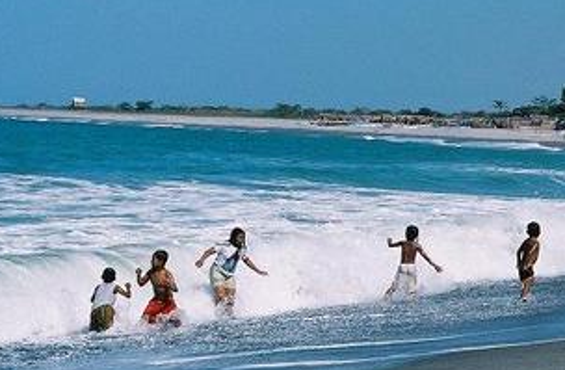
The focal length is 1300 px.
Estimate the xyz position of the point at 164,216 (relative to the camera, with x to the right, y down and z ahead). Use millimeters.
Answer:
(-2645, 719, 29552)

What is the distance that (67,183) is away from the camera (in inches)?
1617

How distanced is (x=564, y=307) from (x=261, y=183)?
96.1ft

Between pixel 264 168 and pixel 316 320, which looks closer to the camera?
pixel 316 320

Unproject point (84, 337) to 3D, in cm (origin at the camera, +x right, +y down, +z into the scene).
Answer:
(-236, 183, 1570)

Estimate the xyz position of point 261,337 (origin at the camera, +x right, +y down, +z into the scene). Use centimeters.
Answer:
(-24, 172, 1463)

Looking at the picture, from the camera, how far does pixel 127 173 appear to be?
49.0 metres

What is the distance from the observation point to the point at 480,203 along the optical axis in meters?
38.0

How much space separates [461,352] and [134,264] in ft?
32.8

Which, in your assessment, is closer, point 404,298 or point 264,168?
point 404,298

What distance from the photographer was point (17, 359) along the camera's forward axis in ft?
44.0

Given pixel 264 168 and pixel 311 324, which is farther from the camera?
pixel 264 168

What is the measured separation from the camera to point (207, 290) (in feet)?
64.9

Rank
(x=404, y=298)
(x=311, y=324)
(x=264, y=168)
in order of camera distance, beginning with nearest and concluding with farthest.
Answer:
1. (x=311, y=324)
2. (x=404, y=298)
3. (x=264, y=168)

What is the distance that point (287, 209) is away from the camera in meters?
32.9

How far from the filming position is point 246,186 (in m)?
42.8

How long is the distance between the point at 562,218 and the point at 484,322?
15.2 metres

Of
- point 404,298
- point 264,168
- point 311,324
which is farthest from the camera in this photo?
point 264,168

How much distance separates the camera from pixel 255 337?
14.7 m

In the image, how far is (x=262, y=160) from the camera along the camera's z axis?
66.9 m

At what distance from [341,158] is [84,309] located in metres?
57.7

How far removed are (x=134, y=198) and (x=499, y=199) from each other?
11765 mm

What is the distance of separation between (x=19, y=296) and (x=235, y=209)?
1447 cm
